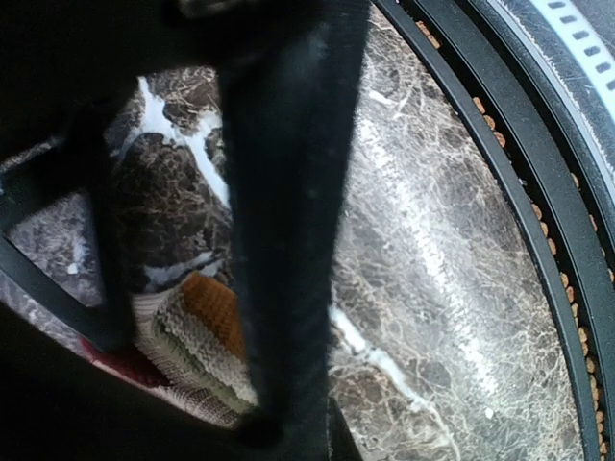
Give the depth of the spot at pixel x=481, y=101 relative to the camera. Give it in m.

That's 0.117 metres.

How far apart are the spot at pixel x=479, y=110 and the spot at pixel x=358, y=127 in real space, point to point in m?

approx 0.053 metres

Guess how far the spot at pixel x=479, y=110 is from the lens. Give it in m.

I'd estimate 0.116 metres.

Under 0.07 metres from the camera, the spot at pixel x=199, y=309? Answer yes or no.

no

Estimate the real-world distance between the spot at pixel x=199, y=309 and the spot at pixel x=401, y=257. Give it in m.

Around 0.071 metres, point to point.

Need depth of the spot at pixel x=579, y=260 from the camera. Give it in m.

Depth: 0.105 metres.

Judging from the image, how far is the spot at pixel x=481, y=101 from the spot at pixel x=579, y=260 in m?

Looks like 0.081 metres.

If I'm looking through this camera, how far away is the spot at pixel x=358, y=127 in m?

0.119 metres.

